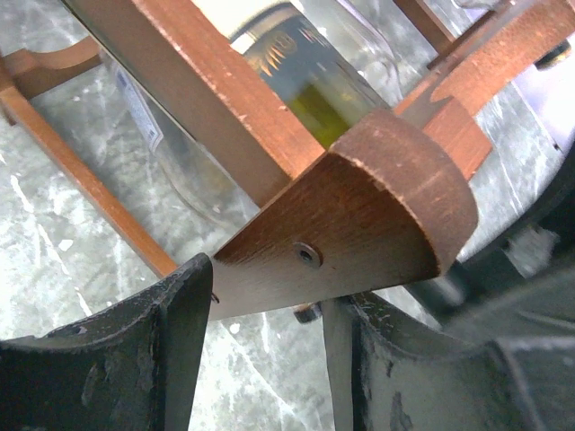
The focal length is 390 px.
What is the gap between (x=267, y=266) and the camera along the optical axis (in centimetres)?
11.3

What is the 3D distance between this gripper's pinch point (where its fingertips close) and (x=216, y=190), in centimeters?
18.8

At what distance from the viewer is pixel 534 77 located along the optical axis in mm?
575

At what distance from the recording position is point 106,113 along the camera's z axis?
0.318m

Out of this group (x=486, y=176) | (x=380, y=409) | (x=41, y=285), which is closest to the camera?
(x=380, y=409)

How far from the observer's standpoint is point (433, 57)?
1.637ft

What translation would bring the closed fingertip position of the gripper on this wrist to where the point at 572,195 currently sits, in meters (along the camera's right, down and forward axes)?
(0.144, -0.028, 0.036)

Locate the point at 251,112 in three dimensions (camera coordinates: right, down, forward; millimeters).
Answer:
(-8, -22, 84)

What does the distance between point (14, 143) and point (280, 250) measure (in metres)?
0.280

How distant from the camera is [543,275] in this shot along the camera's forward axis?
0.517ft

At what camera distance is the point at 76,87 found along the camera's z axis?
31.5 centimetres

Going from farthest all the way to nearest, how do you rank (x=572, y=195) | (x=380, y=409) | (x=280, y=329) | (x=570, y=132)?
(x=570, y=132) → (x=280, y=329) → (x=572, y=195) → (x=380, y=409)

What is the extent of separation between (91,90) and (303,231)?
0.994 feet

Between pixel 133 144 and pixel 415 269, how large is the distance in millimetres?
297

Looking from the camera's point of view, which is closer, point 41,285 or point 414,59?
point 41,285

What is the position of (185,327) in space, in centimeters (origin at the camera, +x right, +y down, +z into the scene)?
(-2.8, 3.1, 10.6)

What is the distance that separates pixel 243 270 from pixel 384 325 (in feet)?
0.183

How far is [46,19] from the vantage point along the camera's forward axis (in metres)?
0.321

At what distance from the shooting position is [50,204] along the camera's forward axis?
11.15 inches

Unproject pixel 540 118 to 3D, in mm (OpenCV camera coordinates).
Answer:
(361, -138, 556)

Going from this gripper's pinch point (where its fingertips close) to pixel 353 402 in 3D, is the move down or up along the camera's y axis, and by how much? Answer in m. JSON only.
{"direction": "down", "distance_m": 0.021}

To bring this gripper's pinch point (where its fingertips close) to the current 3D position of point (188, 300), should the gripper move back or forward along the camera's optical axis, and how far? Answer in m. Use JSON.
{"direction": "back", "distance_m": 0.040}

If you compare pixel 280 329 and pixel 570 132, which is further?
pixel 570 132

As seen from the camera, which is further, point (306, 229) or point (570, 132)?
point (570, 132)

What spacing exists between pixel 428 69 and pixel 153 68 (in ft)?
1.552

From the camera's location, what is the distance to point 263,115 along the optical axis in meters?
0.086

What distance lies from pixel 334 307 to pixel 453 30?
550 millimetres
